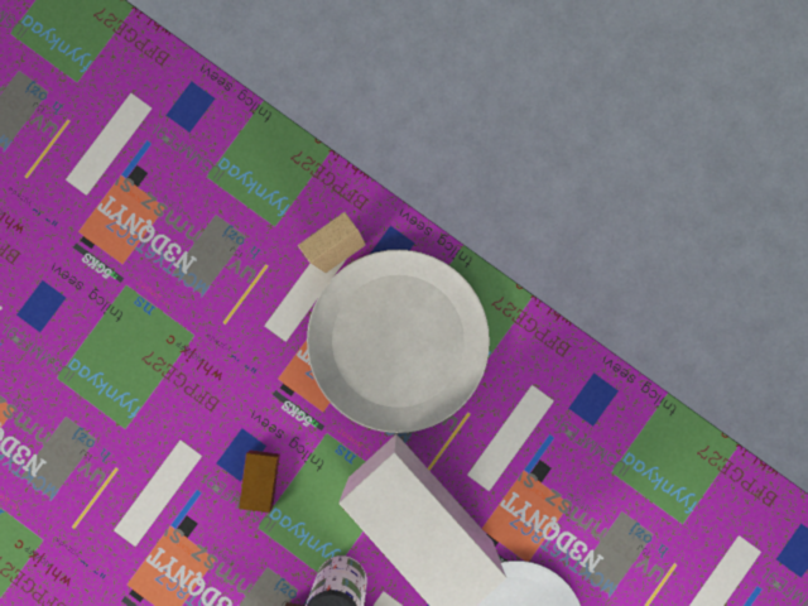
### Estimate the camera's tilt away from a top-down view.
2°.

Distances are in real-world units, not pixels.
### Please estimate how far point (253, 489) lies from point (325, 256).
32.2 centimeters.

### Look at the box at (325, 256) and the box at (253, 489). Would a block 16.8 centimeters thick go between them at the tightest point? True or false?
True.

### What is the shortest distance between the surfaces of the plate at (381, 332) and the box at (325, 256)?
1.1 centimeters.

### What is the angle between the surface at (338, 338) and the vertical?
89°.

